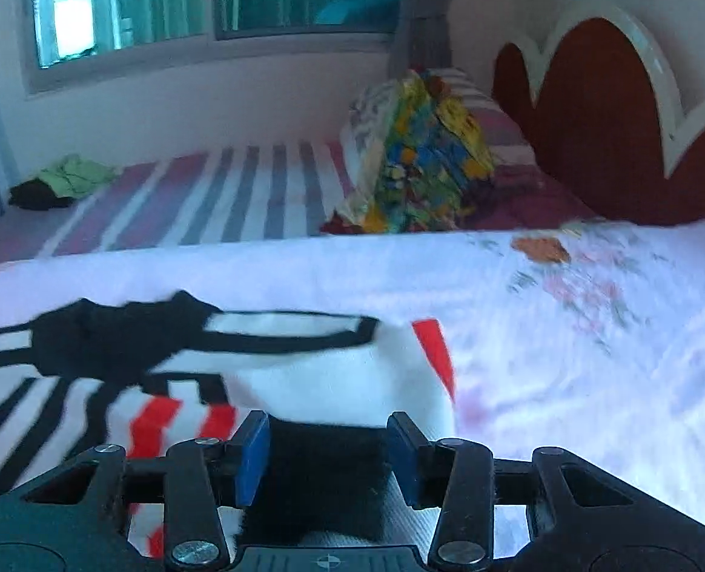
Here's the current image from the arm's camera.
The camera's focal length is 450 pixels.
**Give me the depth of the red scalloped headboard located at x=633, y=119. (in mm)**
approximately 896 millimeters

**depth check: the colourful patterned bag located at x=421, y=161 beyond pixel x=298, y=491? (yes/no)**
yes

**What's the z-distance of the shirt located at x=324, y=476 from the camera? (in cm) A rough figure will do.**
approximately 20 centimeters

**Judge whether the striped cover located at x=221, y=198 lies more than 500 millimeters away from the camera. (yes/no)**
yes

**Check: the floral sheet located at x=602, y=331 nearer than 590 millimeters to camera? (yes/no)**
yes

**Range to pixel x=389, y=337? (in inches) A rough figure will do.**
approximately 11 inches

